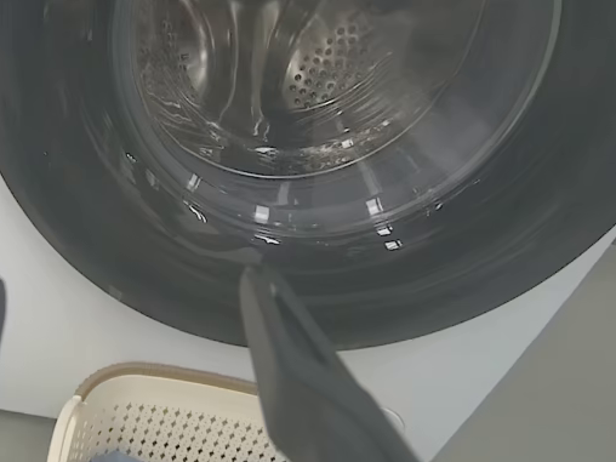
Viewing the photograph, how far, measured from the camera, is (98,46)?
367 mm

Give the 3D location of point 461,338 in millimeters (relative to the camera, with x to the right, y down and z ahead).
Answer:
(129, 95, 593)

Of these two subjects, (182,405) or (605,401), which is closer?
(182,405)

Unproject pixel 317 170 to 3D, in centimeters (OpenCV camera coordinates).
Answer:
(0.7, -4.7, 50.4)

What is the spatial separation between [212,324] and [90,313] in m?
0.11

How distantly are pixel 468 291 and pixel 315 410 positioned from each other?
0.43 meters

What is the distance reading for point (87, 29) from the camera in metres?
0.35

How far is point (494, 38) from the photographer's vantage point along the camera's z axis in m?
0.45

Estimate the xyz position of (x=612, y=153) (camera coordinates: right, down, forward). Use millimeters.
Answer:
(193, -52, 453)

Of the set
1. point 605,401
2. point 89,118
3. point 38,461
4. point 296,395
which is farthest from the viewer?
point 605,401

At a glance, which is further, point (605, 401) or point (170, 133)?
point (605, 401)

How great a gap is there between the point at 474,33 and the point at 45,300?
0.38 meters

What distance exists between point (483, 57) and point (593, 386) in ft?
2.41

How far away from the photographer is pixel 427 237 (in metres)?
0.48

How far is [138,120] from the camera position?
0.42 meters

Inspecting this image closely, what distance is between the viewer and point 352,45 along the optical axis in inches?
18.31

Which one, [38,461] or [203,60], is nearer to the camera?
[203,60]

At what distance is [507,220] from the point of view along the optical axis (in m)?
0.48

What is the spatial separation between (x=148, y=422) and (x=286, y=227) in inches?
9.28

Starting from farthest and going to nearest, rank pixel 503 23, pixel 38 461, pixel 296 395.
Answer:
1. pixel 38 461
2. pixel 503 23
3. pixel 296 395

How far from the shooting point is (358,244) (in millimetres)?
485

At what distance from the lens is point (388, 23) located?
0.46m

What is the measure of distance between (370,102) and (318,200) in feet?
0.28
